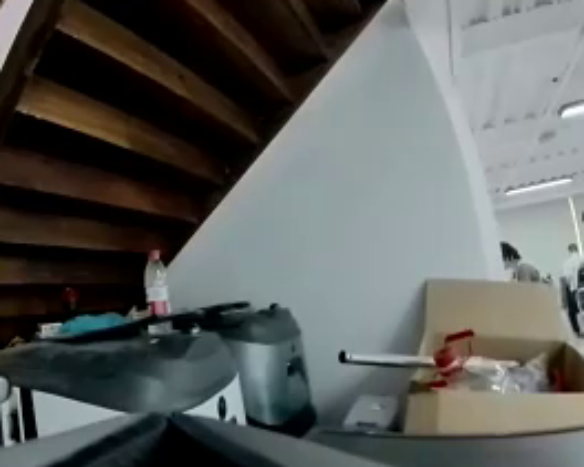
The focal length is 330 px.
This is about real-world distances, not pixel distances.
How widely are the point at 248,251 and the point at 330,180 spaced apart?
0.58 metres

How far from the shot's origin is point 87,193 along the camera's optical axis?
1.21 m

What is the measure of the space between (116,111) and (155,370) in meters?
1.06

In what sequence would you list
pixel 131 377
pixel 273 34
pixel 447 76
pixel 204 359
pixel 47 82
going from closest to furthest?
pixel 131 377 → pixel 204 359 → pixel 47 82 → pixel 273 34 → pixel 447 76

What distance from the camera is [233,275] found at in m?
1.88

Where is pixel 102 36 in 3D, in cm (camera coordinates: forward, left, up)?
(86.0, 55.1, 65.1)

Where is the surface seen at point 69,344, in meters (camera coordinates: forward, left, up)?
(0.602, 0.479, -0.253)

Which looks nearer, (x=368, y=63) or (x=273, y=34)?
(x=273, y=34)

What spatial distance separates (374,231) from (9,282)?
5.860ft

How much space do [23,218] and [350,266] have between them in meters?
1.55

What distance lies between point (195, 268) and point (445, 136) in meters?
1.51

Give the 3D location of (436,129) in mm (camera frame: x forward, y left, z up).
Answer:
(1646, -714, 490)

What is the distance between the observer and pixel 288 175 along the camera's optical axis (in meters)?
1.83

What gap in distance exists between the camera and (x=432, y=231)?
1613 mm

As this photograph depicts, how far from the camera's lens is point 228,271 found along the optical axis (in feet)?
6.18

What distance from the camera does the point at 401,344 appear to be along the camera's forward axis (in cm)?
159.7

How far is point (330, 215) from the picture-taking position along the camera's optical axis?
5.741 feet

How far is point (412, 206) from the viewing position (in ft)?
5.41

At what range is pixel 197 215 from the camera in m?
1.92

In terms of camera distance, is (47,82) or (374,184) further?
(374,184)

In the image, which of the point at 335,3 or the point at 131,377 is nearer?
the point at 131,377

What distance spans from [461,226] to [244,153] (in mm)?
1150

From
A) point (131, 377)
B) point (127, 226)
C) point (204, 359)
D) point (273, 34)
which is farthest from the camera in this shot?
point (127, 226)
